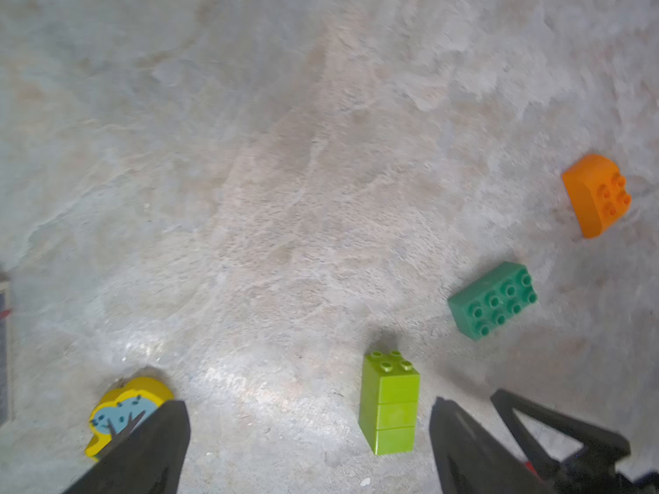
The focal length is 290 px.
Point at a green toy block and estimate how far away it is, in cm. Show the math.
Location: (500, 294)
Edge pixels: (456, 324), (530, 275)
Span in pixels = √((530 - 456)² + (324 - 275)²) = 89 px
Physical span ≈ 7.1 cm
Distance = focal length · physical span / span in pixels = 290 · 7.1 / 89 = 23.1 cm
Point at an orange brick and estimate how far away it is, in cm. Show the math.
Location: (594, 182)
Edge pixels: (585, 156), (610, 225)
Span in pixels = √((610 - 585)² + (225 - 156)²) = 73 px
Physical span ≈ 5.8 cm
Distance = focal length · physical span / span in pixels = 290 · 5.8 / 73 = 23.0 cm
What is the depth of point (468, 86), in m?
0.22
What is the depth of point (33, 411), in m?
0.19
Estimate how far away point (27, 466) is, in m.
0.19
